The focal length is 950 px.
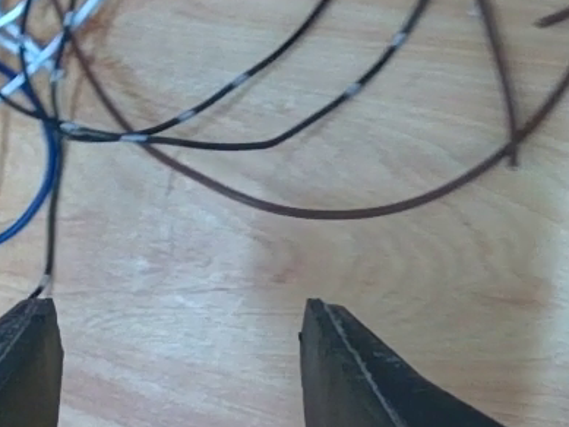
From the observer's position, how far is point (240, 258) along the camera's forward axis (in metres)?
0.20

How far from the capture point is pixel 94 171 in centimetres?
20.5

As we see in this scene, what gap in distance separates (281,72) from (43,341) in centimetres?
8.6

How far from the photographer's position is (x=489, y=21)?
7.27 inches

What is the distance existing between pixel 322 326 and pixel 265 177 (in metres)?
0.07

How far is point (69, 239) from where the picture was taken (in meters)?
0.21

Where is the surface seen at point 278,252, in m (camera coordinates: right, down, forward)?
(-0.002, 0.008, 0.197)

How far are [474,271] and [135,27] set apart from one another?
87 millimetres

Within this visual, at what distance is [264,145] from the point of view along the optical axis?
7.75 inches

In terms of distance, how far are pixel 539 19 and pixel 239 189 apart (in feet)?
0.22

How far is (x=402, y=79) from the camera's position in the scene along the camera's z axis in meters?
0.19

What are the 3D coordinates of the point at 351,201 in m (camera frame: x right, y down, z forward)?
(0.013, -0.002, 0.193)

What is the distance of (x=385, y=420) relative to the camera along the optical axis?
0.10 metres

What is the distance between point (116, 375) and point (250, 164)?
56 mm

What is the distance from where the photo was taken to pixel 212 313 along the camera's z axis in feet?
0.66

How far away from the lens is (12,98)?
0.685 feet

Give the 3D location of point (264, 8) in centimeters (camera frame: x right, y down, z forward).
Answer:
(-0.5, -4.2, 19.5)

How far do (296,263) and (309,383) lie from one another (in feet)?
0.20
